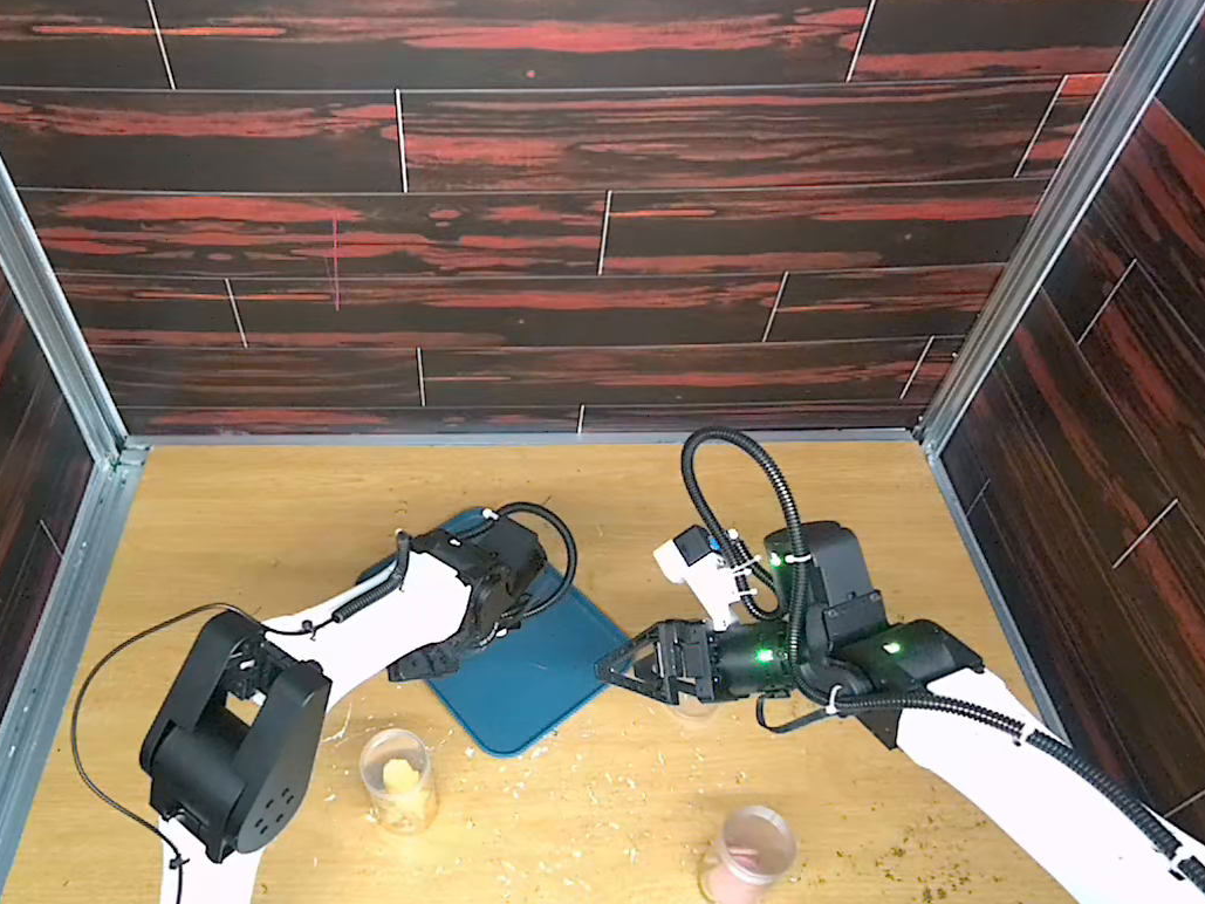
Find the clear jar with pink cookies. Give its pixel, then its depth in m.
(740, 872), 0.755 m
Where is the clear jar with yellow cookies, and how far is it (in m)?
(397, 767), 0.864 m
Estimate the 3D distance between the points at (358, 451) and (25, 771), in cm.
57.9
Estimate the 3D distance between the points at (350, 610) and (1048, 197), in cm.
92.2
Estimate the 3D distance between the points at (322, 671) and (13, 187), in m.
0.76
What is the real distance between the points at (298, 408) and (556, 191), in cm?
47.0
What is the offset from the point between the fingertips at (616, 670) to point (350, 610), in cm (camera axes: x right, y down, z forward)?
-21.2, -7.1, -17.4
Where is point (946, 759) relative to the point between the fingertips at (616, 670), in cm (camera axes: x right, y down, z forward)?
16.9, 1.5, -23.3
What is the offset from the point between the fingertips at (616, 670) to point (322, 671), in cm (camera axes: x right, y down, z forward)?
-22.1, -3.9, -23.2
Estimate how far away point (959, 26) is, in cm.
82.4
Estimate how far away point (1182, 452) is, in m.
0.81
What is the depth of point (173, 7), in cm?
81.0
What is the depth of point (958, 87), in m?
0.87
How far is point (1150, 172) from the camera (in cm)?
85.8
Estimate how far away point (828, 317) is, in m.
1.08
